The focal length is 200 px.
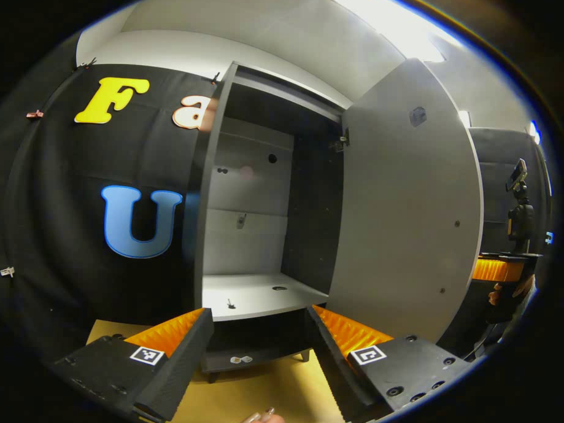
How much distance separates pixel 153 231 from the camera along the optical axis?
606 millimetres

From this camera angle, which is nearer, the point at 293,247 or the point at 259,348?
the point at 259,348

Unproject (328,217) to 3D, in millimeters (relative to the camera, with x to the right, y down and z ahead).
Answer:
(134, 19, 556)

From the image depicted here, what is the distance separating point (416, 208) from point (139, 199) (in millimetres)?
826

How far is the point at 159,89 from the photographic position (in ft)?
1.947

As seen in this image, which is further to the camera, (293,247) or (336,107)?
(293,247)

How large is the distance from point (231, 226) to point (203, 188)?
1.115 ft

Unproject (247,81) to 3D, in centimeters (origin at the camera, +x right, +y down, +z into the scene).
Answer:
(-6.9, -34.9, 36.4)

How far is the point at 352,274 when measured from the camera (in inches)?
17.51

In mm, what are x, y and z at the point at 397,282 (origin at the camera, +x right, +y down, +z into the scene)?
(251, 164, 341)

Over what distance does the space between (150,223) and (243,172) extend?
1.327ft

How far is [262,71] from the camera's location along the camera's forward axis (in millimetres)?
371

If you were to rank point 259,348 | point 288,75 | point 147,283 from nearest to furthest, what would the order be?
point 259,348 < point 147,283 < point 288,75

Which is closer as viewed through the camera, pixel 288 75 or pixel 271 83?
pixel 271 83

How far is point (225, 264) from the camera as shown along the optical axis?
62.1 centimetres

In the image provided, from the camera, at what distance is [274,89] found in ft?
1.323

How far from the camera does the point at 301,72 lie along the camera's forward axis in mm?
1251

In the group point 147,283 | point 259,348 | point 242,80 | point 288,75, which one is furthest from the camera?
point 288,75

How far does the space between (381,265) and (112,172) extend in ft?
2.923

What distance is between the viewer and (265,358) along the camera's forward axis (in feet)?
1.298

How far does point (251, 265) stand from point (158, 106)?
846 mm

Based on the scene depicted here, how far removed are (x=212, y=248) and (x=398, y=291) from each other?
0.549m

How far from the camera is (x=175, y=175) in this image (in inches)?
26.20
